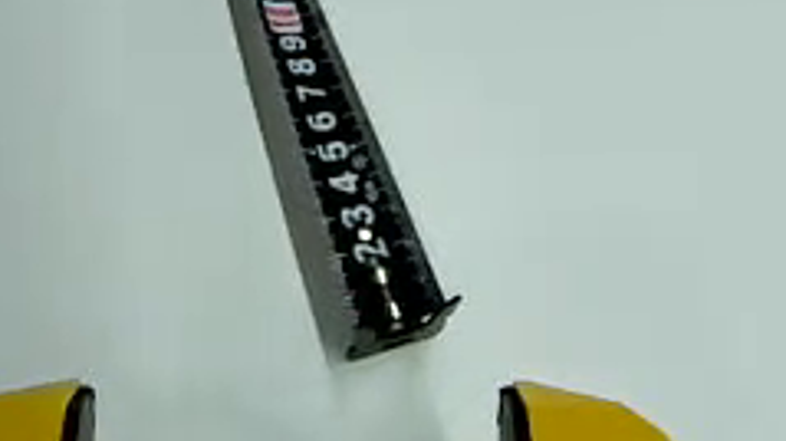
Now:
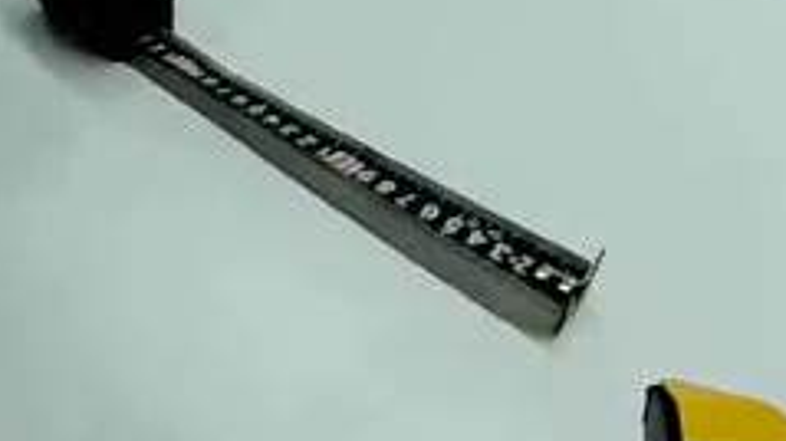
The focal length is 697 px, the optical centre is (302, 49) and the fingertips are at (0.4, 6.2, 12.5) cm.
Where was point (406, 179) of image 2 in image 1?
[330, 69]
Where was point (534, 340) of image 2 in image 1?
[326, 353]
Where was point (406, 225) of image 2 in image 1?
[285, 122]
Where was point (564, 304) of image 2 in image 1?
[377, 331]
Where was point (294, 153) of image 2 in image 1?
out of view
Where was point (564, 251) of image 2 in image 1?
[426, 266]
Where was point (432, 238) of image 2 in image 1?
[299, 154]
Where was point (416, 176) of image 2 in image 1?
[343, 72]
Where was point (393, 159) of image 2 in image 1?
[335, 40]
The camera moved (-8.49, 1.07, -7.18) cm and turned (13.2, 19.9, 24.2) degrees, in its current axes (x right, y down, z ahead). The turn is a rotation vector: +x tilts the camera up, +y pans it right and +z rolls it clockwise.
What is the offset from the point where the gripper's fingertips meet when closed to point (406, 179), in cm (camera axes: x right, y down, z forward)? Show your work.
Match in image 1: (330, 69)
Lens distortion: small
With the camera's turn undone = (330, 69) rotated by (-13.2, -19.9, -24.2) degrees = (127, 274)
Shift in x = 127 − 406 = -279 px
Pixels from centre = 127 − 302 = -175 px
Depth = (focal length × move right − pixels from centre × move ahead) / shift = (697 × (-8.49) − (-175) × (-7.18)) / (-279) = (-5917.53 − 1256.5) / (-279) = -7174.03 / (-279) = 25.7 cm
Right of the camera = (x − centre x) × depth / focal length = (406 − 302) × 25.7 / 697 = 3.8 cm
Down from the camera = (y − centre y) × depth / focal length = (179 − 49) × 25.7 / 697 = 4.8 cm
From the fingertips = (right, down, depth) − fingertips = (3.8, 4.8, 25.7) − (0.4, 6.2, 12.5) = (3.4, -1.4, 13.2) cm
Between the fingers? no
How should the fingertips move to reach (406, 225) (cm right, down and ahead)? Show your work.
Match in image 1: (285, 122)
Lens distortion: small
With the camera's turn undone = (285, 122) rotated by (-13.2, -19.9, -24.2) degrees = (102, 354)
Shift in x = 102 − 406 = -304 px
Pixels from centre = 102 − 302 = -200 px
Depth = (focal length × move right − pixels from centre × move ahead) / shift = (697 × (-8.49) − (-200) × (-7.18)) / (-304) = (-5917.53 − 1436) / (-304) = -7353.53 / (-304) = 24.2 cm
Right of the camera ≈ 3.7 cm
Down from the camera ≈ 6.3 cm
From the fingertips = (right, down, depth) − fingertips = (3.7, 6.3, 24.2) − (0.4, 6.2, 12.5) = (3.3, 0.1, 11.7) cm
Between the fingers? no
